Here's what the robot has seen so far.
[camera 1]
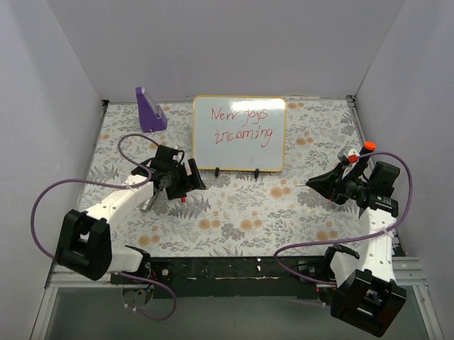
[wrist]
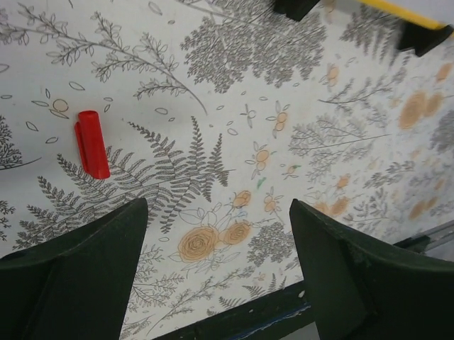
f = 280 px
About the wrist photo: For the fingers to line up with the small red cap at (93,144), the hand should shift 7.4 centimeters to the left.
